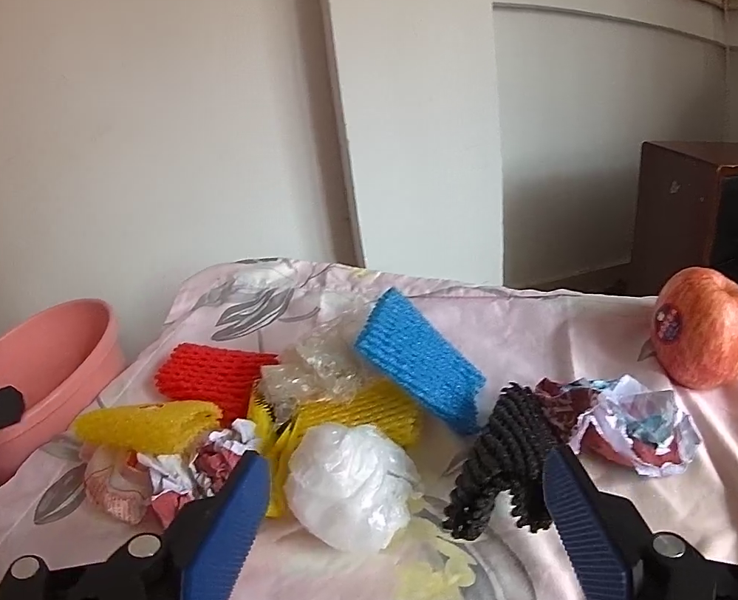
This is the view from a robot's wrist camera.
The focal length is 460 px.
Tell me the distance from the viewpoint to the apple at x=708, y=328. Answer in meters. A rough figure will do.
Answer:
Roughly 0.22 meters.
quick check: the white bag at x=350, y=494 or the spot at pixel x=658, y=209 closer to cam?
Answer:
It's the white bag at x=350, y=494.
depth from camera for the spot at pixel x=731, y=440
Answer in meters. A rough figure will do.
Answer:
The camera is 0.20 meters from the spot at pixel x=731, y=440.
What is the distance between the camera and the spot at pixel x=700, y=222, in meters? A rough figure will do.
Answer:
That's 0.61 meters.
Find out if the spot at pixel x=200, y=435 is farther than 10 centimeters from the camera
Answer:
yep
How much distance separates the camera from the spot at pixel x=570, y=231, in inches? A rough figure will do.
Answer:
That's 47 inches.
